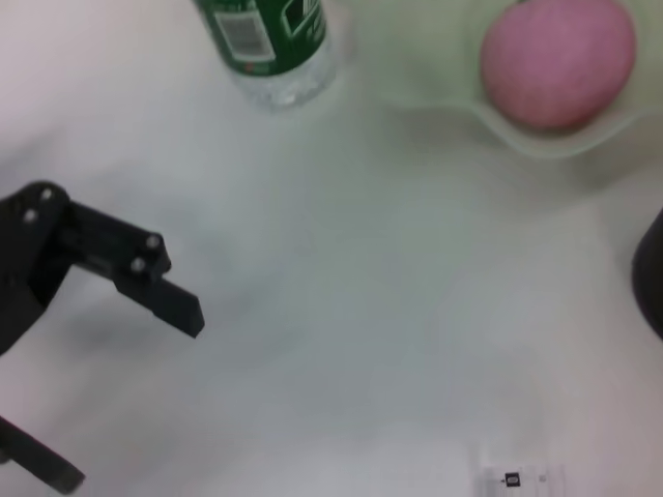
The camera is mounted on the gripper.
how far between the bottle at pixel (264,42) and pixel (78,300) About 0.154 m.
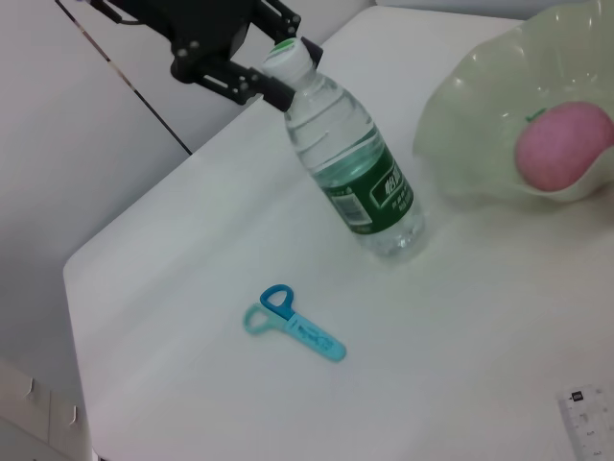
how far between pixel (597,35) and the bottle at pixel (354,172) About 0.240 m.
